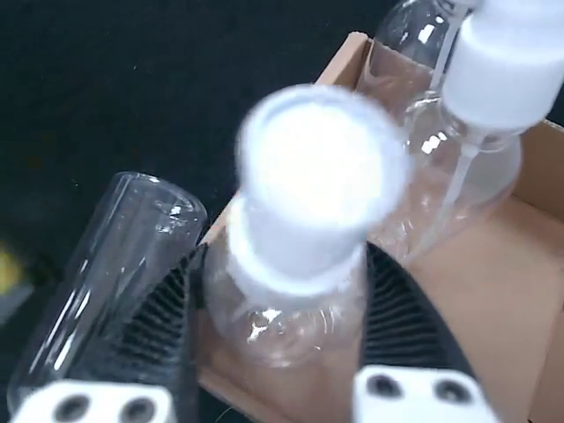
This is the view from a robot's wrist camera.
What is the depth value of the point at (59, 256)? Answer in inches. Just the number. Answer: 6.8
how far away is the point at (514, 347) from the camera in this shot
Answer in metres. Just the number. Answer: 0.174
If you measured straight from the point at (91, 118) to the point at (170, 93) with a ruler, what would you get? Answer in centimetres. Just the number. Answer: 4.1
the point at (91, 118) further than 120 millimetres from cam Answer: yes
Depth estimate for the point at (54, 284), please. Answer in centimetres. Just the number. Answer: 16.8
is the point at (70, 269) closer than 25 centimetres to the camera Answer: yes
